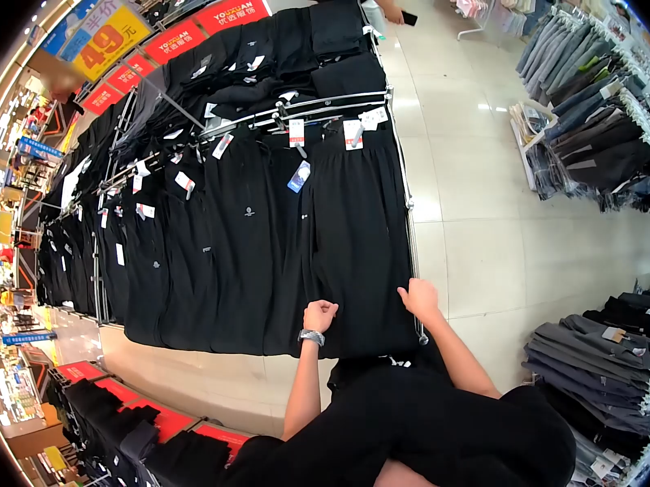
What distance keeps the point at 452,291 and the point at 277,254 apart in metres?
1.162

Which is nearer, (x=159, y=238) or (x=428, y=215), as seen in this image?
(x=159, y=238)

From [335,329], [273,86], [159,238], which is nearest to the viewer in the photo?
[335,329]

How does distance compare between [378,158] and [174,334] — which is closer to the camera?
[378,158]

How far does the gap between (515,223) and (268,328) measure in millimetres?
1693

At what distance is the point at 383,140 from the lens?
0.657 metres

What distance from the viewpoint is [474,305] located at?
136.3 centimetres

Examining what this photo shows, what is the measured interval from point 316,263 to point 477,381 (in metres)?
0.518

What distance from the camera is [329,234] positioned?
2.240 ft

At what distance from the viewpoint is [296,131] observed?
0.734 m

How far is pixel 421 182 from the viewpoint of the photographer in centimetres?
150.6

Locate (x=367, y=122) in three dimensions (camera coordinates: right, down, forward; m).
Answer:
(0.119, -0.347, 0.649)

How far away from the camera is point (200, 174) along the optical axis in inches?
31.94

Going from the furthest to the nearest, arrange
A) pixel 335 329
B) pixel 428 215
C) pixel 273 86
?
pixel 428 215 → pixel 273 86 → pixel 335 329

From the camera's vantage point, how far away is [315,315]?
22.73 inches

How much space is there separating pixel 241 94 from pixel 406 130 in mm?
1260

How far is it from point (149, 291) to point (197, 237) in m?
0.326

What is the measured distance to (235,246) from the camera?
2.666ft

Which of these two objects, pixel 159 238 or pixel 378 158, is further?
pixel 159 238

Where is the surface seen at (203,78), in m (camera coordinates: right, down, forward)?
(-0.503, -0.679, 0.772)

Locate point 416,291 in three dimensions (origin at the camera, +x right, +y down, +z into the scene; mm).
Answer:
(213, 111, 553)

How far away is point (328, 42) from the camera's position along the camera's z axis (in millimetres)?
760

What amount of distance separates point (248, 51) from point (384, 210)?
999mm
